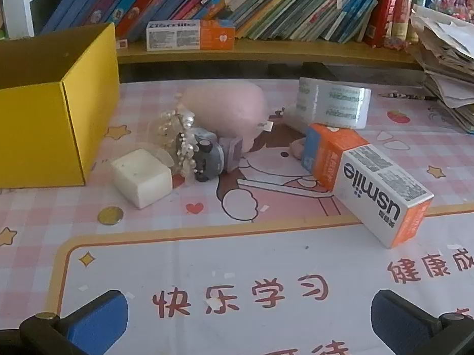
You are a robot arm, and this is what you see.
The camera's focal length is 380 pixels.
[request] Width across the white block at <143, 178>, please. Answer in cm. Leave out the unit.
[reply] 5.3
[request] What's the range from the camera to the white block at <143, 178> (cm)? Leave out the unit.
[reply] 34.3
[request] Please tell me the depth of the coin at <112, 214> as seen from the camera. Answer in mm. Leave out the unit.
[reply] 345
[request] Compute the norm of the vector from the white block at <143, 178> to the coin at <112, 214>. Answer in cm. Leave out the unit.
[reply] 4.7
